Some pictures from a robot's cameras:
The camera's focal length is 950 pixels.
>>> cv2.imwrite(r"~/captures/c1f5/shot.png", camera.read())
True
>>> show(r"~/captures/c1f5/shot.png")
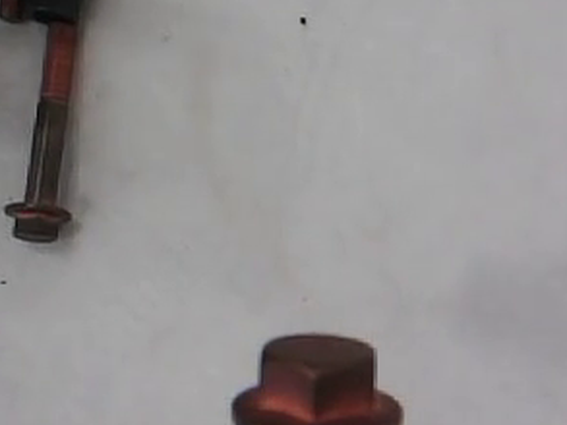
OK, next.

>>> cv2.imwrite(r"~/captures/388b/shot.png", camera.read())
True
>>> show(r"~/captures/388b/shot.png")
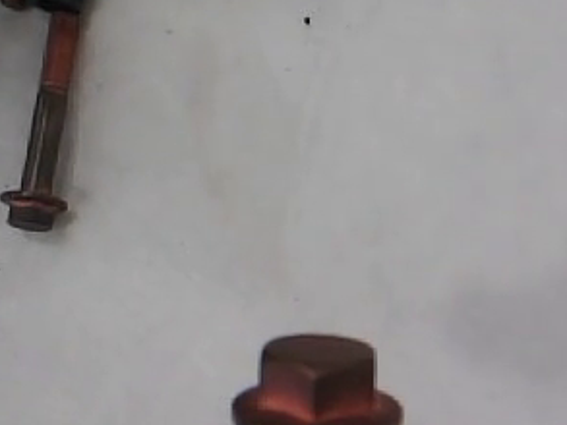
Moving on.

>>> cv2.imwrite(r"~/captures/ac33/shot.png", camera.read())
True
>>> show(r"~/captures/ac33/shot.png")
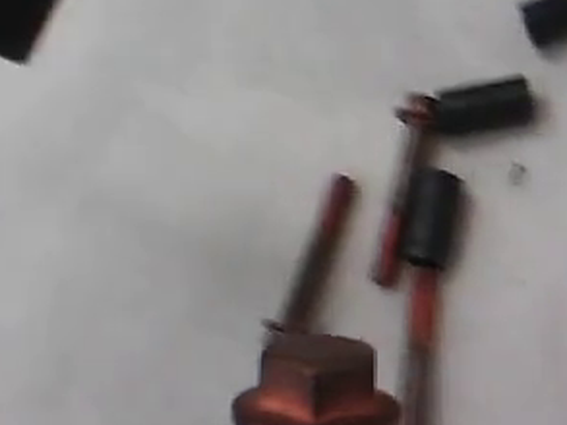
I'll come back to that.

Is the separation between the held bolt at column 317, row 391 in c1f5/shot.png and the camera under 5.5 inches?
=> Yes.
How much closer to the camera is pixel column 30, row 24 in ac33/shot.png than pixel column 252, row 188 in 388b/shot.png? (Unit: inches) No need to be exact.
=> 3
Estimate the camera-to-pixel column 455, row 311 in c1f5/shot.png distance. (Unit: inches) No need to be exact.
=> 12
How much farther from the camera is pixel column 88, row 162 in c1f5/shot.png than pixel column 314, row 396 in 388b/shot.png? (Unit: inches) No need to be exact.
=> 9
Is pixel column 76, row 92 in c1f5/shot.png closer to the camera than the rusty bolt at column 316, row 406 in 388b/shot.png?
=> No.
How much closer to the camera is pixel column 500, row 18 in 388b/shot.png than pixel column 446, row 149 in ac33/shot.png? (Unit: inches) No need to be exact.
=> 2
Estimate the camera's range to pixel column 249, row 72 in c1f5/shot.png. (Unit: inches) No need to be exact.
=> 13
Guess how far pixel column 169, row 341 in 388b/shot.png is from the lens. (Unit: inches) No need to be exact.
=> 12
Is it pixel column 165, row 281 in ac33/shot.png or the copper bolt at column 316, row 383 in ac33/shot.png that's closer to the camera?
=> copper bolt at column 316, row 383 in ac33/shot.png
